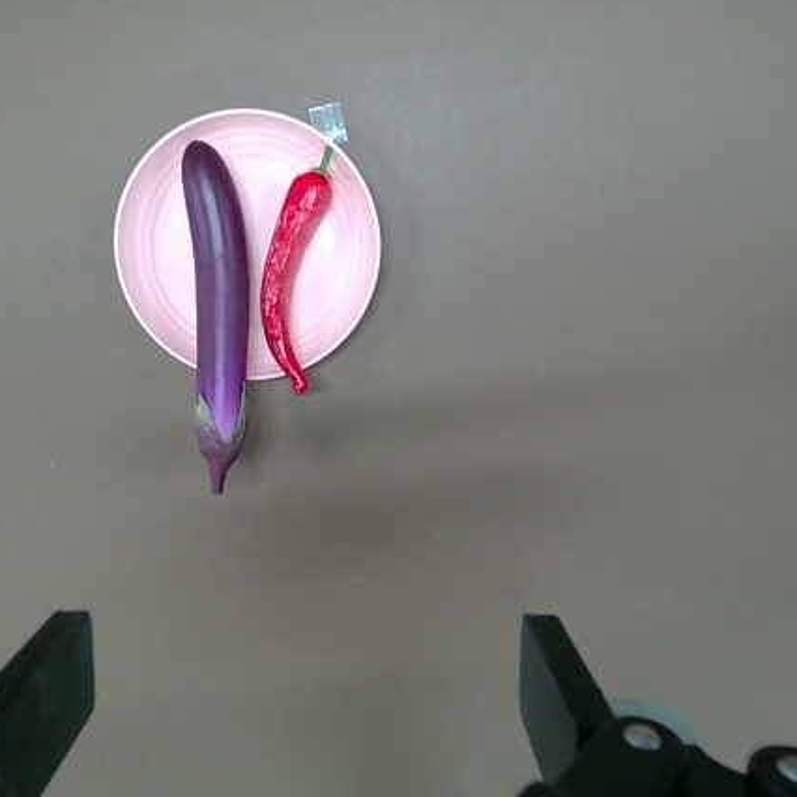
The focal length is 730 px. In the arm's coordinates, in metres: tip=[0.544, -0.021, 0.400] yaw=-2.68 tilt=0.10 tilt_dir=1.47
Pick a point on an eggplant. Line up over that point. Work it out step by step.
Eggplant: pixel (210, 193)
Where the gripper would land: (370, 346)
Gap right in the picture ≈ -0.108 m
Gap up in the picture ≈ 0.117 m
Picture right, in the arm's axes = (cos(yaw), sin(yaw)) = (cos(-2.68), sin(-2.68)) = (-0.895, -0.445)
Picture up, in the arm's axes = (-sin(yaw), cos(yaw)) = (0.445, -0.895)
Move = gap right · picture right + gap up · picture up = -0.108 · (-0.895, -0.445) + 0.117 · (0.445, -0.895) = (0.149, -0.057) m
Goal = tip + move = (0.544, -0.021) + (0.149, -0.057) = (0.693, -0.078) m
Distance to move = √(0.149² + (-0.057)²) = 0.160 m
Lined up to begin with (within 0.02 m)? 0.160 ≥ 0.02, so no
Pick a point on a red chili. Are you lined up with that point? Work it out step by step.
Red chili: pixel (309, 193)
Where the gripper would land: (370, 346)
Gap right in the picture ≈ -0.040 m
Gap up in the picture ≈ 0.116 m
Picture right, in the arm's axes = (cos(yaw), sin(yaw)) = (cos(-2.68), sin(-2.68)) = (-0.895, -0.445)
Picture up, in the arm's axes = (-sin(yaw), cos(yaw)) = (0.445, -0.895)
Move = gap right · picture right + gap up · picture up = -0.040 · (-0.895, -0.445) + 0.116 · (0.445, -0.895) = (0.087, -0.086) m
Goal = tip + move = (0.544, -0.021) + (0.087, -0.086) = (0.631, -0.107) m
Distance to move = √(0.087² + (-0.086)²) = 0.122 m
Lined up (within 0.02 m)? 0.122 ≥ 0.02, so no
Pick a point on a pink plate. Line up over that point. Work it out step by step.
Pink plate: pixel (264, 146)
Where the gripper would land: (370, 346)
Gap right in the picture ≈ -0.075 m
Gap up in the picture ≈ 0.152 m
Picture right, in the arm's axes = (cos(yaw), sin(yaw)) = (cos(-2.68), sin(-2.68)) = (-0.895, -0.445)
Picture up, in the arm's axes = (-sin(yaw), cos(yaw)) = (0.445, -0.895)
Move = gap right · picture right + gap up · picture up = -0.075 · (-0.895, -0.445) + 0.152 · (0.445, -0.895) = (0.135, -0.103) m
Goal = tip + move = (0.544, -0.021) + (0.135, -0.103) = (0.679, -0.124) m
Distance to move = √(0.135² + (-0.103)²) = 0.170 m
Lined up to begin with (within 0.02 m)? 0.170 ≥ 0.02, so no
